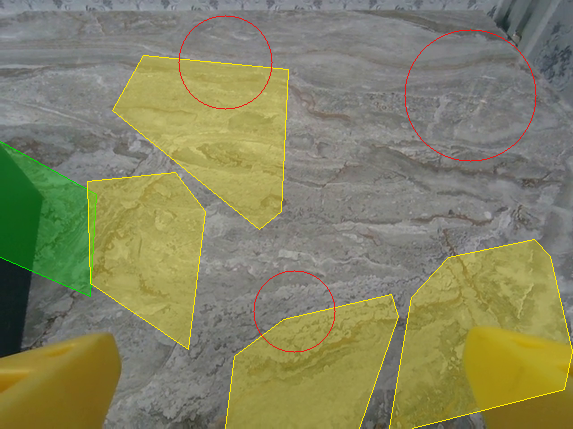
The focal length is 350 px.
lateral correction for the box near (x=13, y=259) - 129 mm to the left
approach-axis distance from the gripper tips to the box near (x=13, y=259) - 69 mm
